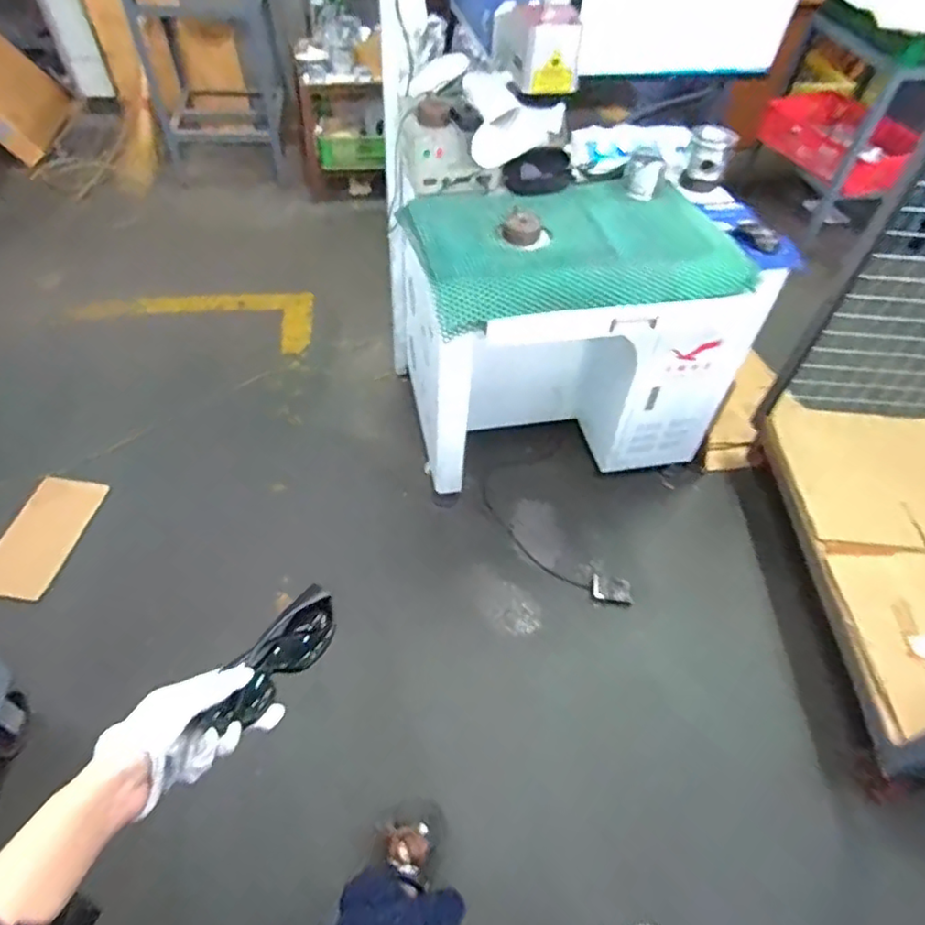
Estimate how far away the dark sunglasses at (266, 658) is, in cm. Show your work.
Edges: (327, 591), (192, 730)
Real size ≈ 16.9 cm
Size in pixels = sqrt((327 - 192)^2 + (730 - 591)^2) = 194 px
Focal length ≈ 610 px
Depth = focal length * real size / size in pixels = 610 * 16.9 / 194 = 53.1 cm
